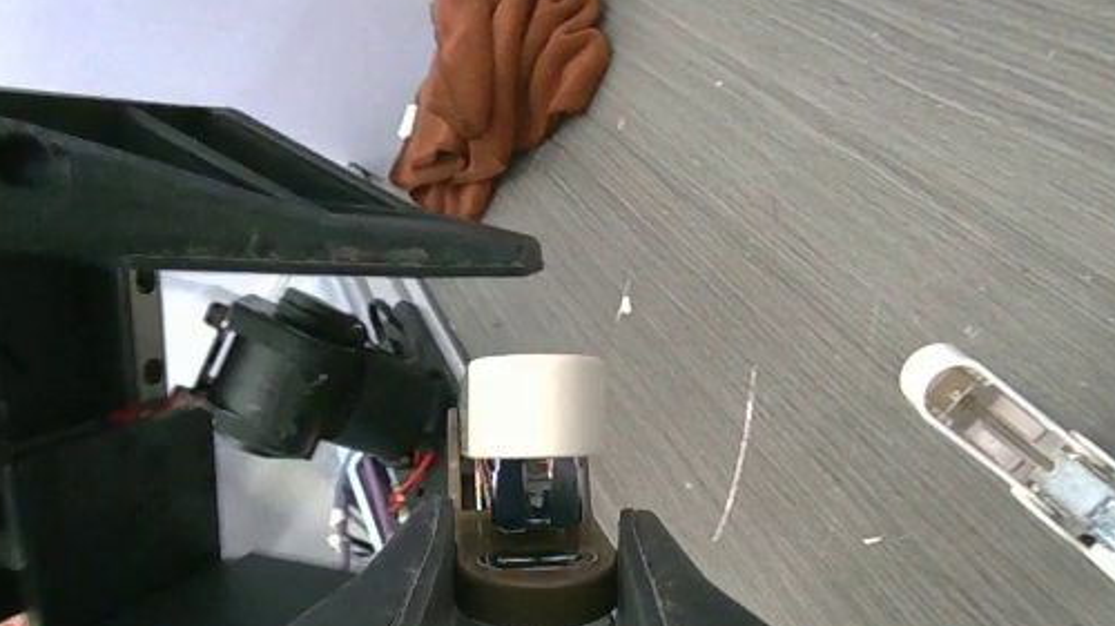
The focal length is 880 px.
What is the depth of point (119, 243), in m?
0.128
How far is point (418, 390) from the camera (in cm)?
52.6
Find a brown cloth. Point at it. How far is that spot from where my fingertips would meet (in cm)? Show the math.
Where the fingertips would meet: at (539, 525), depth ≈ 14.9 cm
Brown cloth: at (522, 47), depth ≈ 53.6 cm
Ahead = object depth − fingertip depth = 53.6 − 14.9 = 38.7 cm
Right of the fingertips ≈ -1.6 cm
Down from the fingertips ≈ -24.6 cm
Straight-line distance = √(ahead² + right² + down²) = √(38.7² + (-1.6)² + (-24.6)²) = 45.9 cm
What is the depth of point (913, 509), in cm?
32.2
